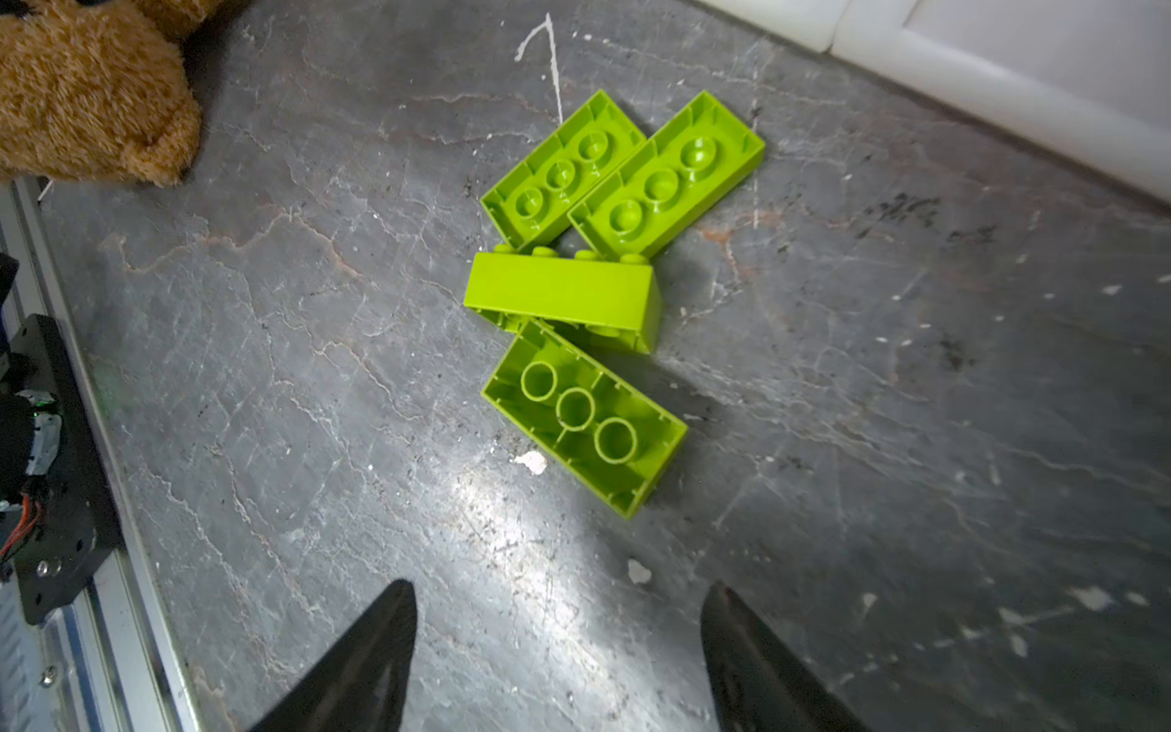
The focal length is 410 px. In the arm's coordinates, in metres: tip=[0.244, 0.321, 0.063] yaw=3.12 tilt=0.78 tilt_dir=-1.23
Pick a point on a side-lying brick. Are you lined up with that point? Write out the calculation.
Side-lying brick: at (561, 294)
Where the gripper would land if lowered vertically: (607, 558)
Gap right in the picture ≈ -0.005 m
Gap up in the picture ≈ 0.079 m
Picture right, in the arm's axes = (cos(yaw), sin(yaw)) = (cos(3.12), sin(3.12)) = (-1.000, 0.022)
Picture up, in the arm's axes = (-sin(yaw), cos(yaw)) = (-0.022, -1.000)
Move = gap right · picture right + gap up · picture up = -0.005 · (-1.000, 0.022) + 0.079 · (-0.022, -1.000) = (0.003, -0.079) m
Target = tip + move = (0.244, 0.321) + (0.003, -0.079) = (0.247, 0.242) m
Length of the move = √(0.003² + (-0.079)²) = 0.079 m
Lined up (within 0.02 m)? 0.079 ≥ 0.02, so no
